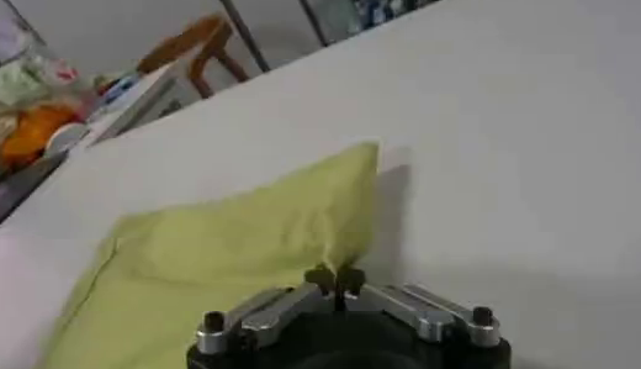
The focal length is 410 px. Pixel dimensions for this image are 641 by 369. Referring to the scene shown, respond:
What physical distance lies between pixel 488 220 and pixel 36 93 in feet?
3.73

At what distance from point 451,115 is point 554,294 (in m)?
0.16

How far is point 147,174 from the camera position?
53.0cm

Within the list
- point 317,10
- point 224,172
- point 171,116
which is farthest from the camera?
point 317,10

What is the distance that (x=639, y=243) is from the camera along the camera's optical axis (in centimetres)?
16.7

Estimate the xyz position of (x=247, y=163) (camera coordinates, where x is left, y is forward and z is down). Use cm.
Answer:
(7.3, 40.6, -2.1)

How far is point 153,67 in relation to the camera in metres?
1.82

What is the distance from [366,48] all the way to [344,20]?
952 mm

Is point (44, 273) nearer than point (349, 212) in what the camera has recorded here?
No

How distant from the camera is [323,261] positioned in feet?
0.81

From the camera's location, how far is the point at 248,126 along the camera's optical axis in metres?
0.48

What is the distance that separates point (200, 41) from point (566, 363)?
185.3 cm

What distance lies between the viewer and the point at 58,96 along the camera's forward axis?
103.7 cm

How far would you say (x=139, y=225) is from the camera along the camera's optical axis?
0.40 meters

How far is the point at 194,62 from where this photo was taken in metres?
1.35

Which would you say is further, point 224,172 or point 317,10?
point 317,10

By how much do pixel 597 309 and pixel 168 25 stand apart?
228.1cm

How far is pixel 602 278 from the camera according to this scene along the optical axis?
164mm

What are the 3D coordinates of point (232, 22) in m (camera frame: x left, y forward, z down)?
(0.424, 1.974, -0.775)

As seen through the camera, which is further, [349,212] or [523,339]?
[349,212]

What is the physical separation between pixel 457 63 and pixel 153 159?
41.0 cm

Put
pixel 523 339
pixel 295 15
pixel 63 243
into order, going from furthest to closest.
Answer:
pixel 295 15 → pixel 63 243 → pixel 523 339

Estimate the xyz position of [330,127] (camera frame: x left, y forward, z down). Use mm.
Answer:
(-10, 376, -52)
